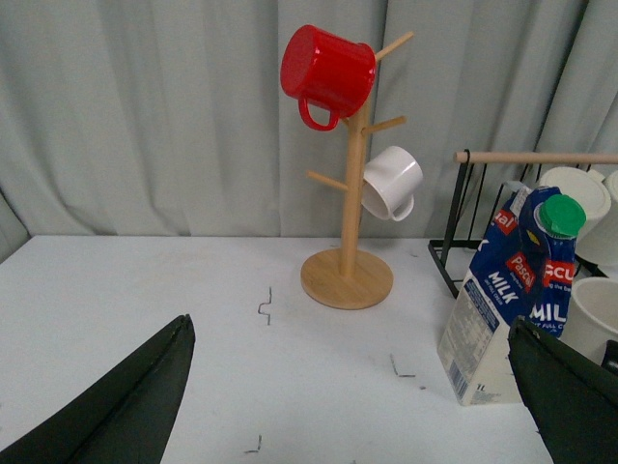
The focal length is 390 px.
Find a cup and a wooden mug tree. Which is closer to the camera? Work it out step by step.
Cup: pixel (393, 174), depth: about 45.1 cm
Wooden mug tree: pixel (344, 277), depth: about 51.3 cm
Comparison: 45.1 < 51.3
Answer: cup
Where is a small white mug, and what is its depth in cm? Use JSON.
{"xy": [591, 326], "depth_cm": 34.8}
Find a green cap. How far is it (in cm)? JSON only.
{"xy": [563, 217], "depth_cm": 27.2}
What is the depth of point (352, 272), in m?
0.512
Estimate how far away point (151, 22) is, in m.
0.431
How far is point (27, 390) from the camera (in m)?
0.377
